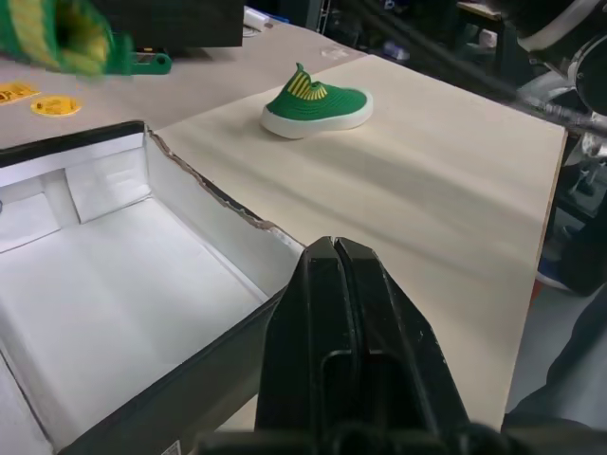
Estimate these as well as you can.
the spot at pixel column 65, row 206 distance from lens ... 0.25 meters
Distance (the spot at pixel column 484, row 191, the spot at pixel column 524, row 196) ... 0.05 meters
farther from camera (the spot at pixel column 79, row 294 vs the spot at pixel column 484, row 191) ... The spot at pixel column 484, row 191
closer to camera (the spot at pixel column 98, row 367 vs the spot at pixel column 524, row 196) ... The spot at pixel column 98, row 367
